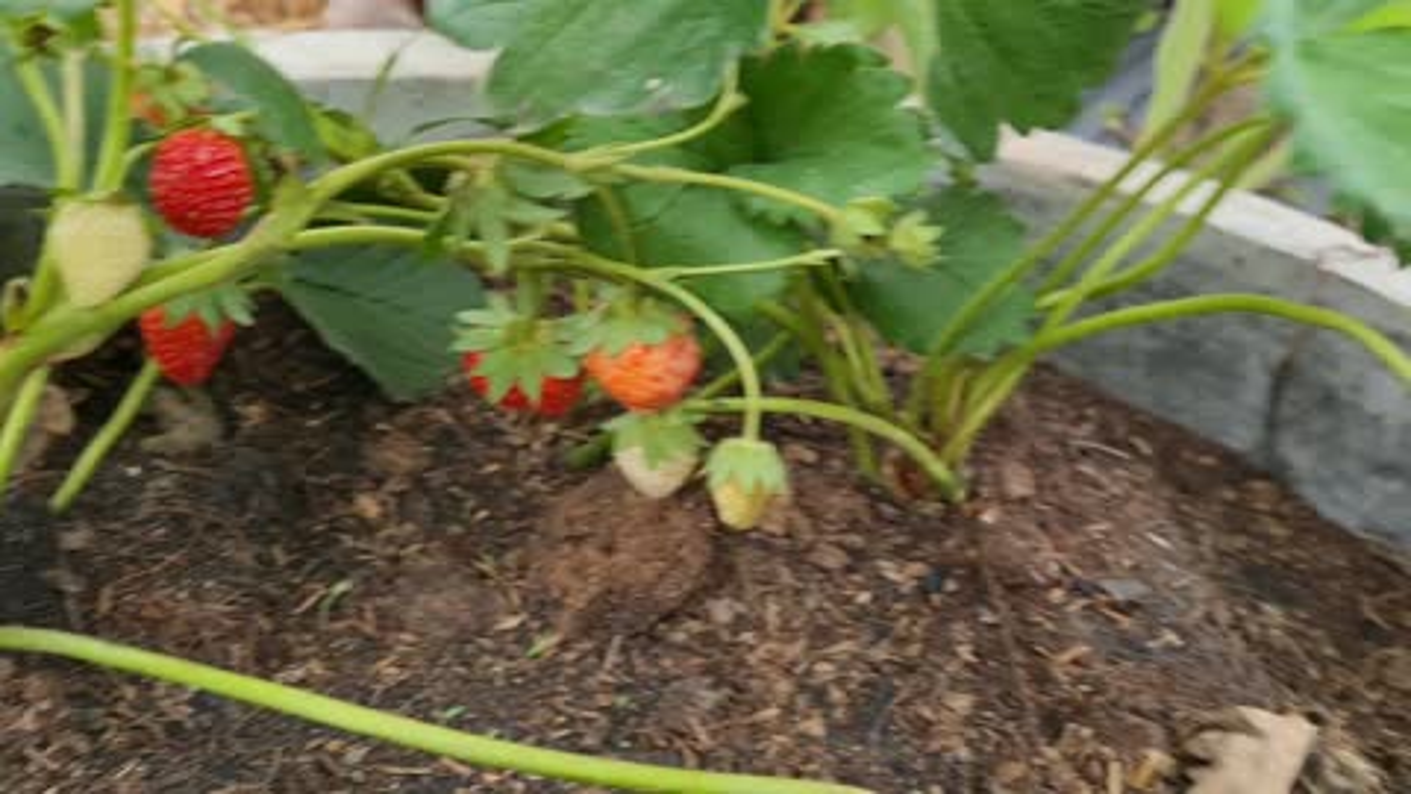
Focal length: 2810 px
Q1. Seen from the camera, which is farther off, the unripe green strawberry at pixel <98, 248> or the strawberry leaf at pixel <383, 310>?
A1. the strawberry leaf

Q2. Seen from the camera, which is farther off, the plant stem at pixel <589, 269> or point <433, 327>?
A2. point <433, 327>

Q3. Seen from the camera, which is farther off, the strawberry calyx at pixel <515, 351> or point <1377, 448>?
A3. point <1377, 448>

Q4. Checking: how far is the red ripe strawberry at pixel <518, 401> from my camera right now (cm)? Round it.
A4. about 67 cm

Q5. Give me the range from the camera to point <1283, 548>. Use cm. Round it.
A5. about 75 cm

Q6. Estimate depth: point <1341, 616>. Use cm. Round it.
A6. about 73 cm

